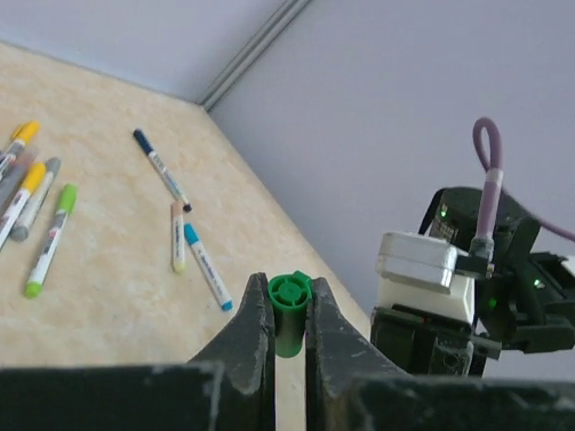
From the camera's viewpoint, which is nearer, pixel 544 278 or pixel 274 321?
pixel 274 321

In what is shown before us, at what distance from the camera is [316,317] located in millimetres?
102

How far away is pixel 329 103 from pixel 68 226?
1.975ft

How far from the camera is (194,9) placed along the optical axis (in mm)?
745

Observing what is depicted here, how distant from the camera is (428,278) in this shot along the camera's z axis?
0.243 metres

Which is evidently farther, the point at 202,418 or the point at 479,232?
the point at 479,232

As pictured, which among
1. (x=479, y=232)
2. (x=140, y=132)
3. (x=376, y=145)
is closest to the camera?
(x=479, y=232)

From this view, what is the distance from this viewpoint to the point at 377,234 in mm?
863

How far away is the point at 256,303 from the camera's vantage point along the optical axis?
0.112 m

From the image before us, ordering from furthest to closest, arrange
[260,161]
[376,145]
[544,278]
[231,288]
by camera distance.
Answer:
[260,161]
[376,145]
[231,288]
[544,278]

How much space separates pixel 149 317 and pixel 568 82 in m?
0.745

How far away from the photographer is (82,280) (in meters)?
0.377

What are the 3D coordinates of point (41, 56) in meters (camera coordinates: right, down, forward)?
(-0.319, -0.206, 0.583)

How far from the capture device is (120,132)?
60.1 centimetres

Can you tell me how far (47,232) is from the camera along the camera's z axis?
15.05 inches

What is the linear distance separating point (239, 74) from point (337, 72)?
21.0cm

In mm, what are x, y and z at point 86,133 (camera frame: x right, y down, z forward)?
(-241, -98, 537)

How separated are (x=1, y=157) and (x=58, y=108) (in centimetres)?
15.7

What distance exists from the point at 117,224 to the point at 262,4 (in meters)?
0.571

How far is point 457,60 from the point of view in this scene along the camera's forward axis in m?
0.795

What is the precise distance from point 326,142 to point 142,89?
355mm

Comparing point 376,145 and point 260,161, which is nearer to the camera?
point 376,145

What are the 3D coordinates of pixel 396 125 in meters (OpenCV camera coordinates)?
(0.204, -0.169, 0.841)
